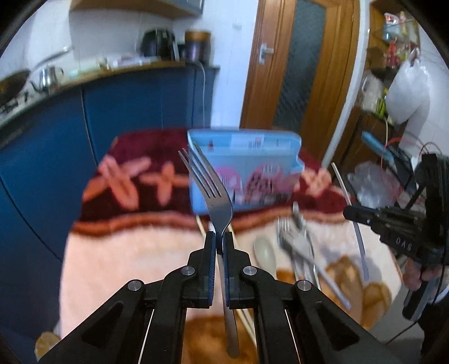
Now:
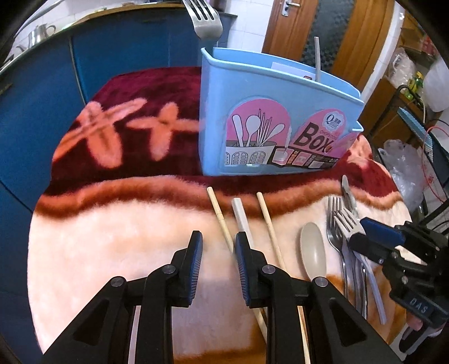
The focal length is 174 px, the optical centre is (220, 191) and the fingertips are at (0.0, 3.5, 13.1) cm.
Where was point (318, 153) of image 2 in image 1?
[267, 191]
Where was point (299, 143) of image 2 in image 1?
[250, 188]
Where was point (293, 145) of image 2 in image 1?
[246, 189]
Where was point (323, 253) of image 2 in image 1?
[273, 257]
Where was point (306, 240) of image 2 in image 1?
[259, 247]
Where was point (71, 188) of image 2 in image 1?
[103, 218]
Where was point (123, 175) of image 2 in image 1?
[141, 212]
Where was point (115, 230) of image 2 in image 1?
[139, 243]
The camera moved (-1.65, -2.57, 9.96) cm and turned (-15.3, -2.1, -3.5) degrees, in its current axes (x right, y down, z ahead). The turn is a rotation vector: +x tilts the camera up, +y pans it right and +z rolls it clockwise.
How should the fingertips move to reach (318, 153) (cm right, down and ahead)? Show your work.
Match in image 1: (267, 191)
Lens distortion: too large to triangulate
Depth by eye ≈ 16.2 cm
Right of the camera ≈ 10.5 cm
Down from the camera ≈ -4.1 cm
Offset = (right, down, depth) - fingertips = (10.5, -4.1, 16.2) - (0.0, 3.5, 13.1) = (10.5, -7.6, 3.1) cm
If I closed now, would that point be between the fingertips? no
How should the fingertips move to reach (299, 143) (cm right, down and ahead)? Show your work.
Match in image 1: (250, 188)
Lens distortion: too large to triangulate
Depth by eye ≈ 14.3 cm
Right of the camera ≈ 7.2 cm
Down from the camera ≈ -4.4 cm
Offset = (right, down, depth) - fingertips = (7.2, -4.4, 14.3) - (0.0, 3.5, 13.1) = (7.2, -7.9, 1.2) cm
If I closed now, would that point be between the fingertips? no
